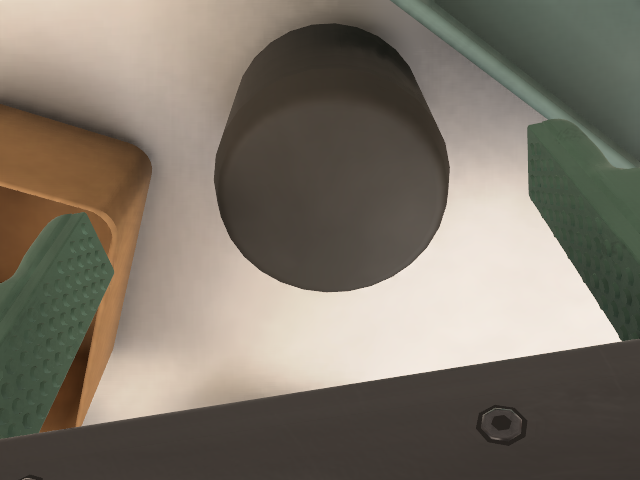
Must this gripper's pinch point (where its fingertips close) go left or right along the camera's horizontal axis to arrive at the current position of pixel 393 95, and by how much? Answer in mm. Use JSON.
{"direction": "right", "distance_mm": 23}

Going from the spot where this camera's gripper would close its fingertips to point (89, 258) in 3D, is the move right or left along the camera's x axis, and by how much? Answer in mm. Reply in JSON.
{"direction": "left", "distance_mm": 54}

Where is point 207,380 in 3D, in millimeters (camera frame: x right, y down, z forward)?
(-58, 73, 309)

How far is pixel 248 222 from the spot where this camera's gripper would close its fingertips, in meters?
0.03

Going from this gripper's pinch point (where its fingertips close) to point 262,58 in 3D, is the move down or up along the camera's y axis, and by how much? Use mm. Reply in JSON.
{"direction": "up", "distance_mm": 50}

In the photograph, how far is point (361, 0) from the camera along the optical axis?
21.0 cm

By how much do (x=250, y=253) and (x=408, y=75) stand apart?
0.07 metres

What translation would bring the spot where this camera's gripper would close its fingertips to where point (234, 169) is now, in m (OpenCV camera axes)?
(-0.020, -0.010, 0.009)

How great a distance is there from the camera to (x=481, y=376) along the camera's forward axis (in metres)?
0.06

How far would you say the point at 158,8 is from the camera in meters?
0.21

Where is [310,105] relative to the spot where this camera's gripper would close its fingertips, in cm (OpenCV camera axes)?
(0.1, -2.5, -0.1)

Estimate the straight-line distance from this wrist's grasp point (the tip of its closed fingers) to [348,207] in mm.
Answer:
19

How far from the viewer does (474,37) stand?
190 millimetres

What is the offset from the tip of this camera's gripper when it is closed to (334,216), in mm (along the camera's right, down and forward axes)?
(8, 3, 17)

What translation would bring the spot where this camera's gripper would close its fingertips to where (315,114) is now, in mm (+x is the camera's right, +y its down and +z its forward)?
(2, -23, 1)

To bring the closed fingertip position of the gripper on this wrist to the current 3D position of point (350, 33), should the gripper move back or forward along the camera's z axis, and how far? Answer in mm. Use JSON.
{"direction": "forward", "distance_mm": 41}

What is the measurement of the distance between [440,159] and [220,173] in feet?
0.20

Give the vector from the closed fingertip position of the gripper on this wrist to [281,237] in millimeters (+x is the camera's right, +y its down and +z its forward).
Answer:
(-8, 9, 20)

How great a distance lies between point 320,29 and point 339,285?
84mm

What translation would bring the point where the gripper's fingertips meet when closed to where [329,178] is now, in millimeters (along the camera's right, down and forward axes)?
(6, -7, 10)
